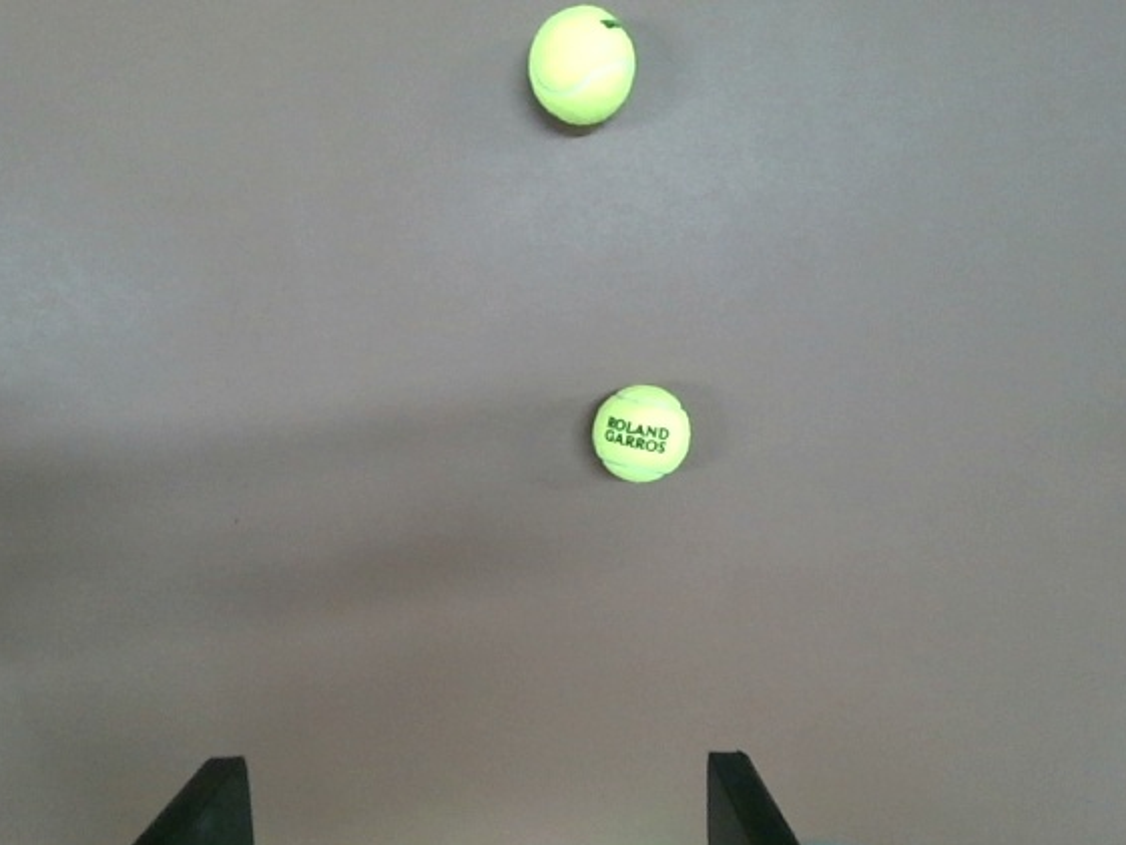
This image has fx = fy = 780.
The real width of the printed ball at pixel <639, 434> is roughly 2.7 in.
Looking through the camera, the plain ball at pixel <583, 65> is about 18.8 in away.
